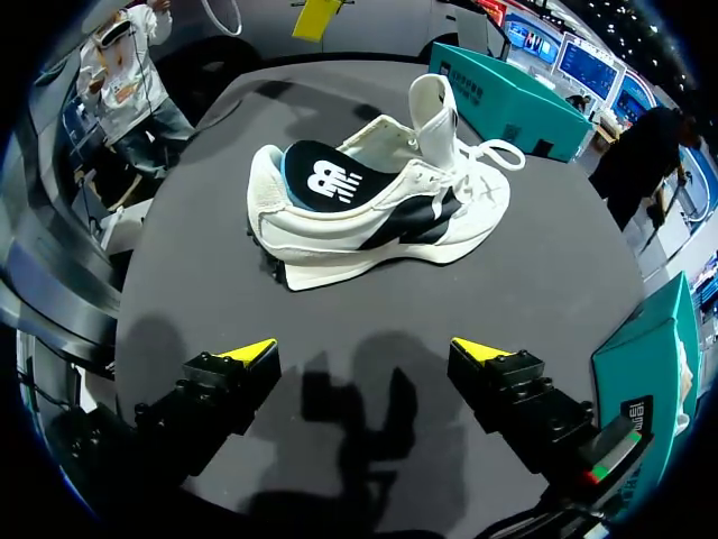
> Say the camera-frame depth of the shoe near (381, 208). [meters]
0.161 m
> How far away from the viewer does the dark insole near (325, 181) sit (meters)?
0.171 m
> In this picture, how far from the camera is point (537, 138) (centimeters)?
34.7 cm
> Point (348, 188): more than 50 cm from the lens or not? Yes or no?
No
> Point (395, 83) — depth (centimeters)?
51.7 cm
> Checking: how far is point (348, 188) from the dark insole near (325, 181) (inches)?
0.8 in
